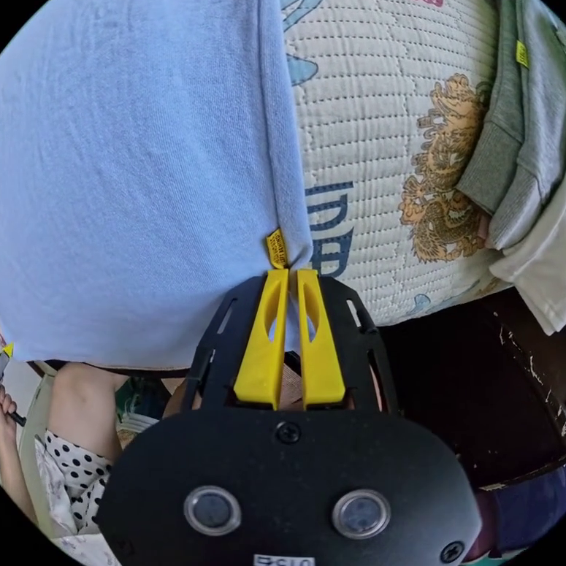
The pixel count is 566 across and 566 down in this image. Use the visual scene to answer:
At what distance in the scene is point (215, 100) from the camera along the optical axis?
0.324ft

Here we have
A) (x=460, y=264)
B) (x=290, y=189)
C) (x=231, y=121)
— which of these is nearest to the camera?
(x=231, y=121)

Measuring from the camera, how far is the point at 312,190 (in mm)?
153

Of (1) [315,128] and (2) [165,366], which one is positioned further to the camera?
(2) [165,366]

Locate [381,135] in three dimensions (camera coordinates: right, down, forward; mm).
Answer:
(77, -116, 123)

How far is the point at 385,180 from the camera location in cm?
14.7

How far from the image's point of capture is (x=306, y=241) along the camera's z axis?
0.547ft

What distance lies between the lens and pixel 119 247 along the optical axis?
143mm

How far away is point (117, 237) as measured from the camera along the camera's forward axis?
0.138 meters

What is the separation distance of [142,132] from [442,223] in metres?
0.284

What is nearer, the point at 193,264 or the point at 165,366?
the point at 193,264

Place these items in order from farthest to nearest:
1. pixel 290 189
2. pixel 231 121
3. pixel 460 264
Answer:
pixel 460 264
pixel 290 189
pixel 231 121

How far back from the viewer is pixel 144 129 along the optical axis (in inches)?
3.83

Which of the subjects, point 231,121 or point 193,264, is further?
point 193,264

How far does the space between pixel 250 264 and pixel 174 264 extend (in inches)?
2.55

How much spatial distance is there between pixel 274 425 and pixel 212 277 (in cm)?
14.1

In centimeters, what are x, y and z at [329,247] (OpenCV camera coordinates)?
(4.3, -3.4, 18.7)

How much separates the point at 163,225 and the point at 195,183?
0.041m

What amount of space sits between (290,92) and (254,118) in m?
0.031

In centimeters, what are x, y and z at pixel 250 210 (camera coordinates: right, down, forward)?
(-2.6, -5.5, 15.0)

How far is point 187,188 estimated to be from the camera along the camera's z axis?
5.03 inches

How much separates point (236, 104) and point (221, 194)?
6.5 cm

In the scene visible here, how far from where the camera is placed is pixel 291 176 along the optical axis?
0.450 feet
